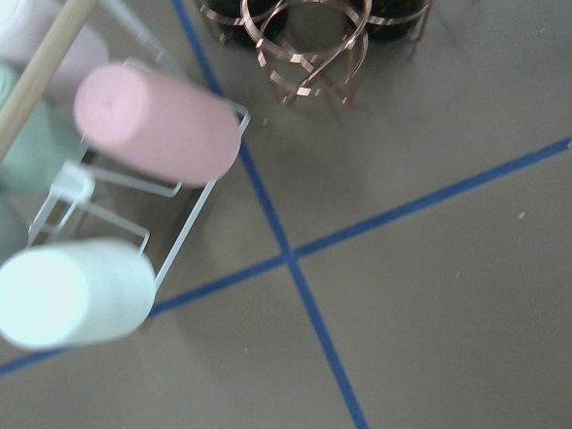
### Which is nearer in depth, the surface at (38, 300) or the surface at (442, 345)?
The surface at (38, 300) is closer to the camera.

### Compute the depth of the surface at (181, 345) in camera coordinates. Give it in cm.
39.5 centimetres or so.

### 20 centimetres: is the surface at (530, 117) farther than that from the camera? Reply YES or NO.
YES

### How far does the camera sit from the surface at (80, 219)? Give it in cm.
The camera is 41.8 centimetres from the surface at (80, 219).

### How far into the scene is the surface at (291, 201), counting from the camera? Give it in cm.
40.3 centimetres or so.

